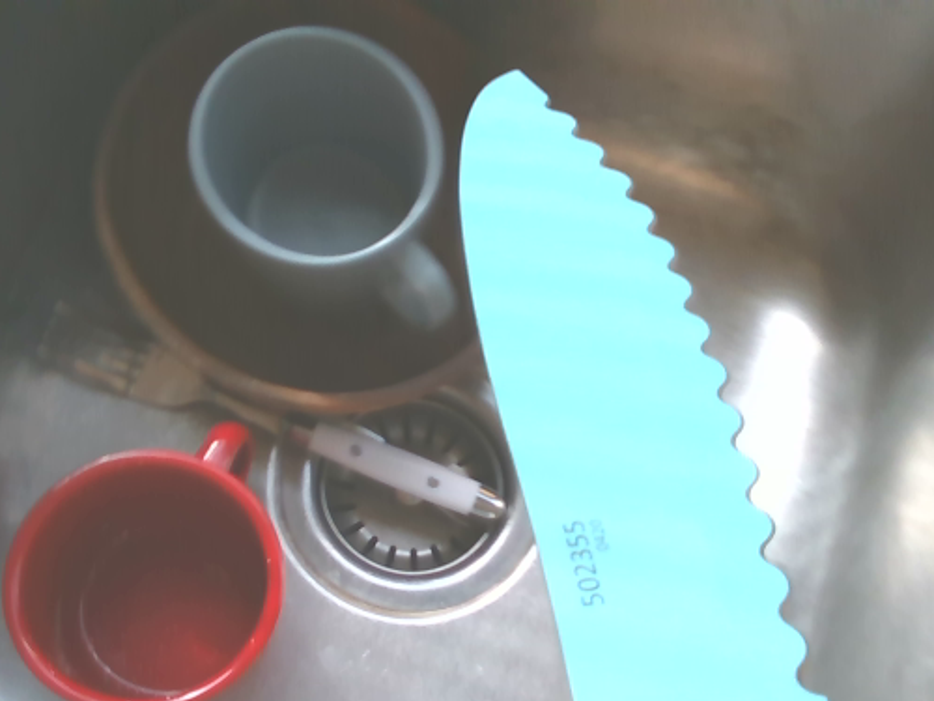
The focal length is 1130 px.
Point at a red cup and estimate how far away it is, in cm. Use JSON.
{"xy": [146, 580], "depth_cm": 44.9}
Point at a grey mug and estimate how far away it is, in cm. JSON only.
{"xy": [318, 152], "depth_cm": 46.5}
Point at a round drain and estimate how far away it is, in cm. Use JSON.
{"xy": [408, 516], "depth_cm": 47.9}
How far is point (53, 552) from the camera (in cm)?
40.4
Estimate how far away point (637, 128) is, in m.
0.495
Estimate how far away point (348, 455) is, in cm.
45.7
